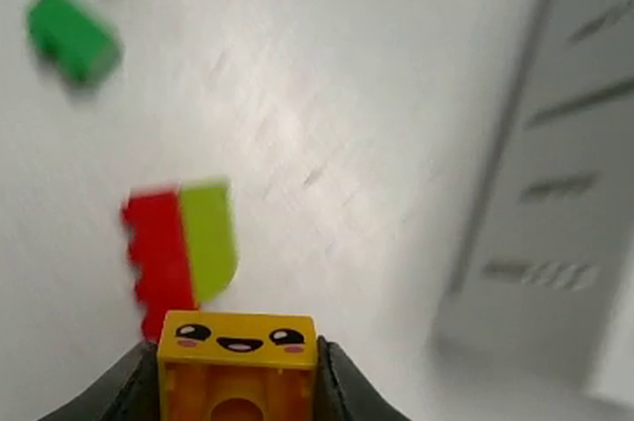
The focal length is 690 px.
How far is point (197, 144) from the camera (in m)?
0.30
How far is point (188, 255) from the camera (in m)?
0.27
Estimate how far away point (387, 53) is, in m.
0.31
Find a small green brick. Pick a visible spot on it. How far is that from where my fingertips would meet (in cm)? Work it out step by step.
Where the fingertips would meet: pixel (240, 358), depth: about 14.9 cm
Small green brick: pixel (67, 34), depth: about 26.4 cm
Ahead = object depth - fingertip depth = 26.4 - 14.9 = 11.5 cm
Right of the fingertips: about -7.2 cm
Down from the fingertips: about -11.2 cm
Total distance = sqrt(ahead^2 + right^2 + down^2) = sqrt(11.5^2 + (-7.2)^2 + (-11.2)^2) = 17.6 cm
